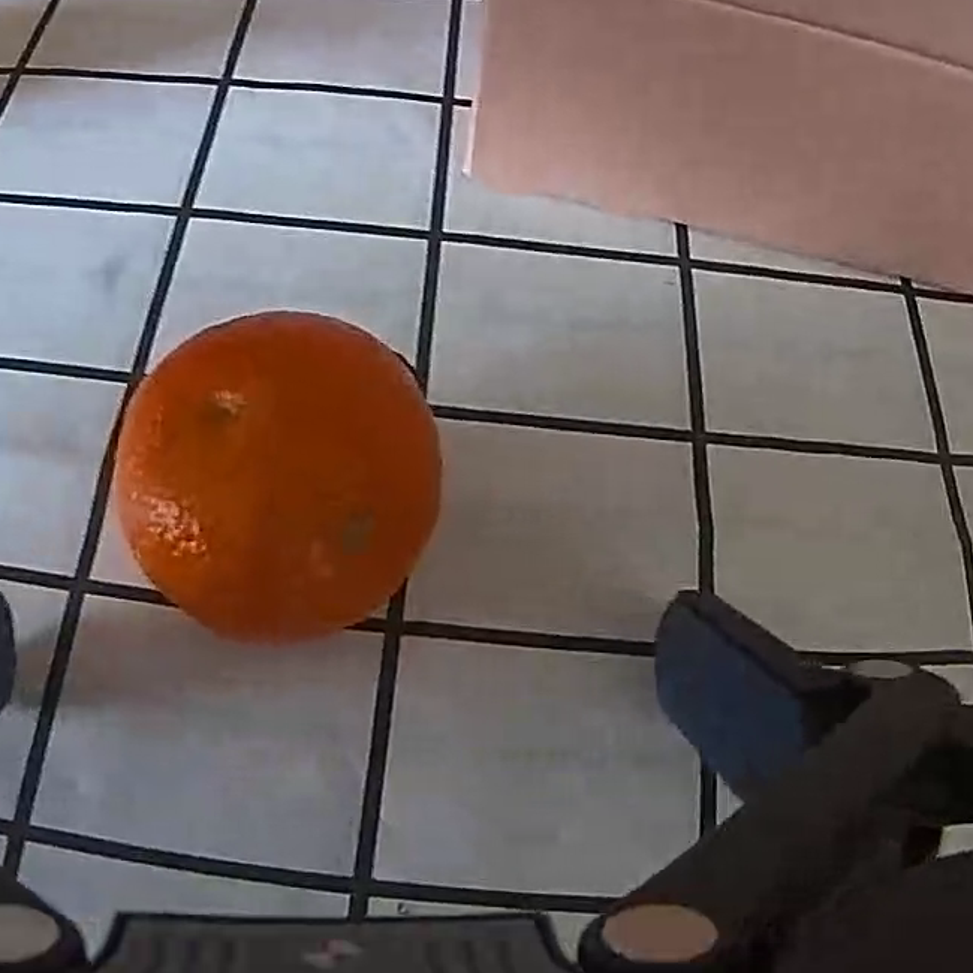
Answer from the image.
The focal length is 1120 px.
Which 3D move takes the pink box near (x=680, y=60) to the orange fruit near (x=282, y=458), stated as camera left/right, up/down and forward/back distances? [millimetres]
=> Left: 65 mm; down: 62 mm; back: 45 mm.
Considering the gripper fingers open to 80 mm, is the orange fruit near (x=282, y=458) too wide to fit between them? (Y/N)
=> N.
